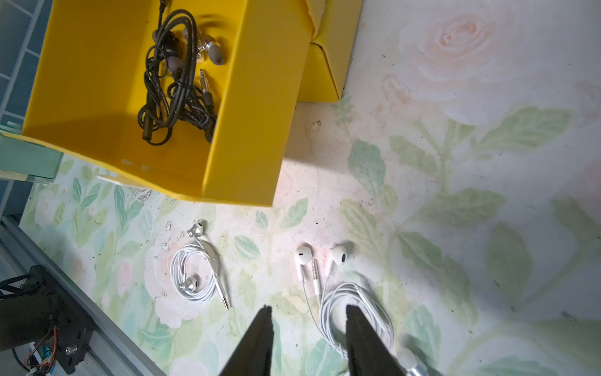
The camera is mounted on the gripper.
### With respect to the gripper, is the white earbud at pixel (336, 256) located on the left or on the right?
Right

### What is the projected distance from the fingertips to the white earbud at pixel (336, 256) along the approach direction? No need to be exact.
0.08 meters

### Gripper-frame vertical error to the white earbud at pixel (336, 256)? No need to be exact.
Down: 0.04 meters

